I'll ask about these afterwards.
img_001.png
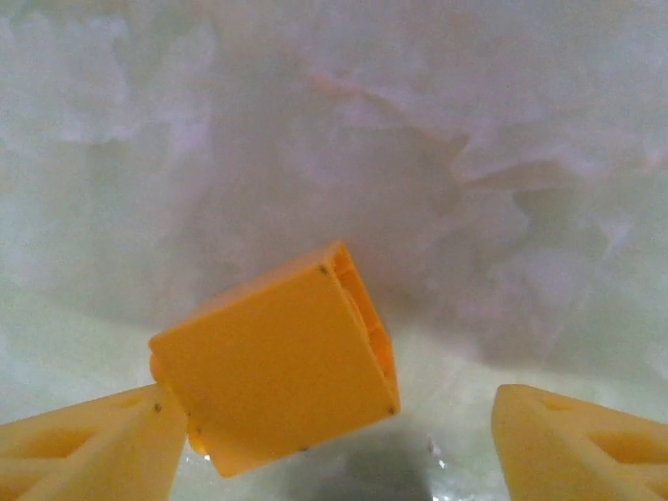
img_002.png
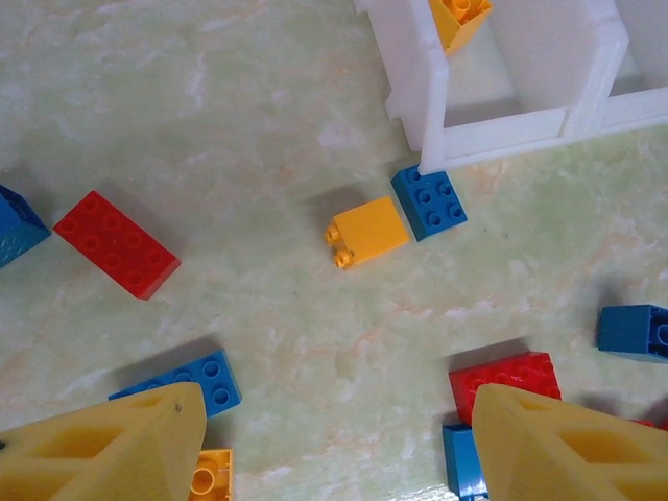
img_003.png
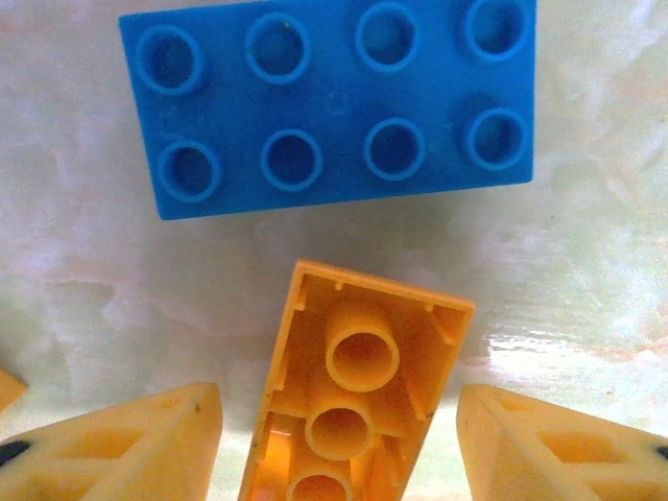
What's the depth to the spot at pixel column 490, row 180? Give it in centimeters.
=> 6.7
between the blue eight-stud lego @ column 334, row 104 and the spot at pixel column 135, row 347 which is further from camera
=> spot at pixel column 135, row 347
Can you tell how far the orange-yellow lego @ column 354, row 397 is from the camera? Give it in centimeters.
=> 7.8
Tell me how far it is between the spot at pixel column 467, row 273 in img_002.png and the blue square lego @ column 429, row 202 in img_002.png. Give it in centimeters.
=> 6.0
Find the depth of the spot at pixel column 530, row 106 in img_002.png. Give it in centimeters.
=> 31.0
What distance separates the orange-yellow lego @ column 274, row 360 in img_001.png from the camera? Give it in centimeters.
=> 8.4
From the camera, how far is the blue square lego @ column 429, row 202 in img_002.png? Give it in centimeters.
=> 26.8
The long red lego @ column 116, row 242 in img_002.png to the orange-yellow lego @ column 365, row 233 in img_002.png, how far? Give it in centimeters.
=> 14.5
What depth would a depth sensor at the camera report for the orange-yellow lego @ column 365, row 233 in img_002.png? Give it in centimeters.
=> 24.8
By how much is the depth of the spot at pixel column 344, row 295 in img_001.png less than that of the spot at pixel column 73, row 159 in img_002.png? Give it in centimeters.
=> 17.6
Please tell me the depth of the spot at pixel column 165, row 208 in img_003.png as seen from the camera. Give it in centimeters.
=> 6.8
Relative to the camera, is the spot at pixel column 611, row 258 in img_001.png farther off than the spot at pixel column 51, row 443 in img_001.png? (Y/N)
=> Y
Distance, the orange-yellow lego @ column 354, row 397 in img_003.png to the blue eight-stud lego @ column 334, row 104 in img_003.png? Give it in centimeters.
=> 5.3
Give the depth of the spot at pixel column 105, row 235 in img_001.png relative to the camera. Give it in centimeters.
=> 10.8
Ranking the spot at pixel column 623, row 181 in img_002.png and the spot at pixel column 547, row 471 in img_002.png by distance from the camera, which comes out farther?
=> spot at pixel column 623, row 181 in img_002.png
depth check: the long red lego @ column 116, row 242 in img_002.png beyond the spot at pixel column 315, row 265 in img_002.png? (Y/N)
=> N
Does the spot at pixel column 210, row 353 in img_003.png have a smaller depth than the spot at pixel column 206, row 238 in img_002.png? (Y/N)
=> Y
